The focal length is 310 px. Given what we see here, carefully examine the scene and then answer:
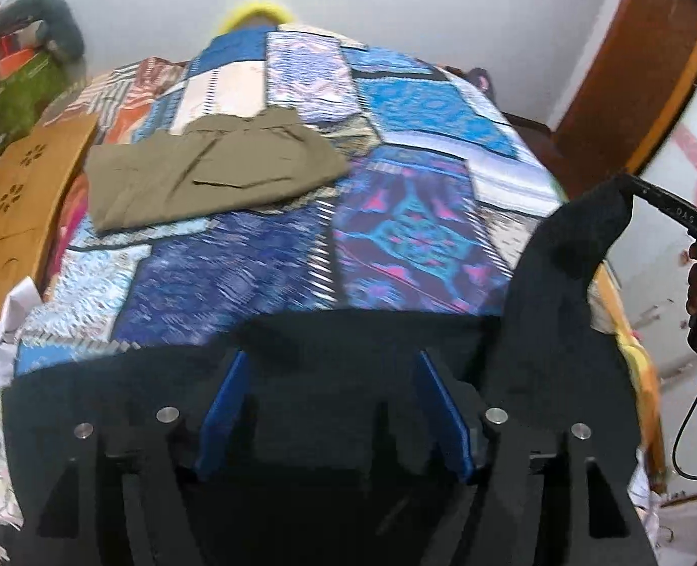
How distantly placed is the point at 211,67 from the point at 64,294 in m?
0.530

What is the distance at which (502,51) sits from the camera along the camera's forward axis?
4.293ft

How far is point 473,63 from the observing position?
1.389m

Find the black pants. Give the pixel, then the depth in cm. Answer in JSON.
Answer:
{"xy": [342, 354], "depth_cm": 19.4}

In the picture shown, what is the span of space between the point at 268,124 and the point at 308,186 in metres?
0.136

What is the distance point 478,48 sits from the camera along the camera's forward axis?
129.2 centimetres

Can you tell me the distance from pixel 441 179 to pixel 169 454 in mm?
387

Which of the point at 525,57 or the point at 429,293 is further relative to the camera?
the point at 525,57

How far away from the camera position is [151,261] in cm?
26.7

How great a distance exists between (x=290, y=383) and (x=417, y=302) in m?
0.122

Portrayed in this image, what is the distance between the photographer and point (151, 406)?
0.164 meters

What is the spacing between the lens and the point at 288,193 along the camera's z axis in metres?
0.343

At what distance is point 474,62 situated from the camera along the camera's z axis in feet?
4.533

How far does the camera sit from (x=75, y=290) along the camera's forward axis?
234 millimetres

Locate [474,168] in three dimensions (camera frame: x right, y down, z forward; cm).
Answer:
(18.1, -16.2, 39.9)

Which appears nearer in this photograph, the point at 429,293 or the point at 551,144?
the point at 429,293

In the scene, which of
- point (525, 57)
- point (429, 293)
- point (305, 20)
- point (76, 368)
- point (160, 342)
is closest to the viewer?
point (76, 368)

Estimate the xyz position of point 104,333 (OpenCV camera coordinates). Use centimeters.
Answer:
(-20.7, 4.5, 20.3)
